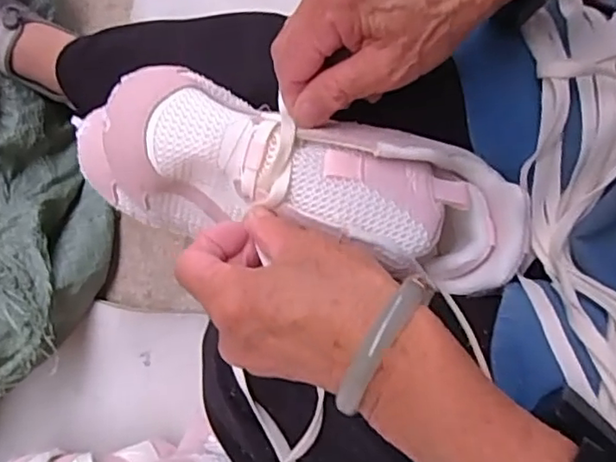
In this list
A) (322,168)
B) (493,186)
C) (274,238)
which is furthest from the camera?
(493,186)

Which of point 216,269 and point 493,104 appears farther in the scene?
point 493,104

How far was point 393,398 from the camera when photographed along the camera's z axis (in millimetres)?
238

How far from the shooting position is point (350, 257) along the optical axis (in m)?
0.260

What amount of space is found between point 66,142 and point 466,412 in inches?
22.86

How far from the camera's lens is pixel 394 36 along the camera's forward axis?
0.285 meters

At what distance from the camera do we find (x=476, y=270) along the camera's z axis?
1.180ft

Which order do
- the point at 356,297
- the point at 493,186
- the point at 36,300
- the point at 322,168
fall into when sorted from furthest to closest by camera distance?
1. the point at 36,300
2. the point at 493,186
3. the point at 322,168
4. the point at 356,297

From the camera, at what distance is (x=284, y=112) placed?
12.91 inches

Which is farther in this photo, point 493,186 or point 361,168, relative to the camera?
point 493,186

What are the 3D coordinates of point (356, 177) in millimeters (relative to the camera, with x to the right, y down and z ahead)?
(24, -29, 324)

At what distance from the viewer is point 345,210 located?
12.74 inches

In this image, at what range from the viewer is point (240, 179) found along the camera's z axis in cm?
32.6

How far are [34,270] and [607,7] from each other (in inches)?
20.67

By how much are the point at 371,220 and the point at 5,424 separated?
0.508 meters

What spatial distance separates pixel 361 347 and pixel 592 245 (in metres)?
0.201

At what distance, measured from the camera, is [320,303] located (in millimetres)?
245

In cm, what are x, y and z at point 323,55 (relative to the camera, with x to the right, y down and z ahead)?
(0.6, -8.7, 29.7)

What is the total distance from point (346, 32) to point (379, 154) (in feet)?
0.222

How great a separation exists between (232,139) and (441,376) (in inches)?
6.44

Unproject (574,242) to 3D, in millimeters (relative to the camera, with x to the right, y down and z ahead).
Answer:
(154, 6, 379)

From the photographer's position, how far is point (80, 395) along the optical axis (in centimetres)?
63.5

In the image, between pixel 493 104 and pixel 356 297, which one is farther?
pixel 493 104
